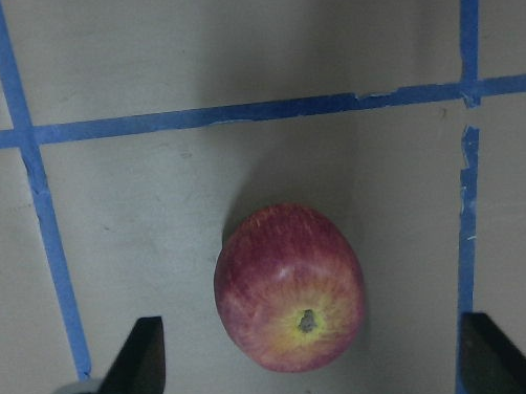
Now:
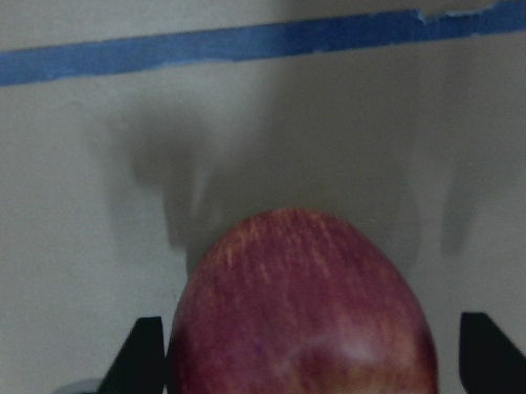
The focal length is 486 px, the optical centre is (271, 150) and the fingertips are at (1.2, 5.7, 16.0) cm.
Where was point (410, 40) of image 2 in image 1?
[351, 109]
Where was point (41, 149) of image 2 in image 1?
[143, 169]
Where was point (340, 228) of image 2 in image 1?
[318, 215]
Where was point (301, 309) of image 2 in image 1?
[296, 247]
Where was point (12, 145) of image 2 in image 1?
[127, 167]
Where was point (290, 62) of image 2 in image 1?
[285, 121]
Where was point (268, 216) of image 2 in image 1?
[280, 205]
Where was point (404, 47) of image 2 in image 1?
[348, 113]
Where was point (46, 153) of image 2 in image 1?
[146, 171]
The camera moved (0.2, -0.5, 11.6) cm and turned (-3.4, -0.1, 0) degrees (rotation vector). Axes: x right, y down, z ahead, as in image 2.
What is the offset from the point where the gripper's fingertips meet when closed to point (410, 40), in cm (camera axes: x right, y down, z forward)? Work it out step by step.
Match in image 1: (351, 109)
Lens distortion: small
Corrected for the turn = (351, 109) rotated by (3.4, 0.1, 0) degrees = (352, 80)
Parallax in x = 352 - 410 = -58 px
Pixels from centre = 352 - 271 = 81 px
Depth = (focal length · move right - pixels from centre · move ahead) / parallax = (486 · 0.2 - 81 · 11.6) / (-58) = (97.2 - 939.6) / (-58) = -842.4 / (-58) = 14.5 cm
Right of the camera = (x - centre x) · depth / focal length = (410 - 271) · 14.5 / 486 = 4.1 cm
Down from the camera = (y - centre y) · depth / focal length = (40 - 150) · 14.5 / 486 = -3.3 cm
From the fingertips = (right, down, depth) - fingertips = (4.1, -3.3, 14.5) - (1.2, 5.7, 16.0) = (2.9, -9.0, -1.5) cm
Would closing now pinch that exact spot? no
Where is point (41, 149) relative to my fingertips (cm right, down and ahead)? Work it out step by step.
Match in image 1: (143, 169)
Lens distortion: small
Corrected for the turn = (143, 169) rotated by (3.4, 0.1, 0) degrees = (144, 140)
Parallax in x = 144 - 41 = 103 px
Pixels from centre = 144 - 271 = -127 px
Depth = (focal length · move right - pixels from centre · move ahead) / parallax = (486 · 0.2 - (-127) · 11.6) / 103 = (97.2 - (-1473.2)) / 103 = 1570.4 / 103 = 15.2 cm
Right of the camera = (x - centre x) · depth / focal length = (41 - 271) · 15.2 / 486 = -7.2 cm
Down from the camera = (y - centre y) · depth / focal length = (149 - 150) · 15.2 / 486 = 0.0 cm
From the fingertips = (right, down, depth) - fingertips = (-7.2, 0.0, 15.2) - (1.2, 5.7, 16.0) = (-8.4, -5.7, -0.8) cm
Would closing now pinch that exact spot? no
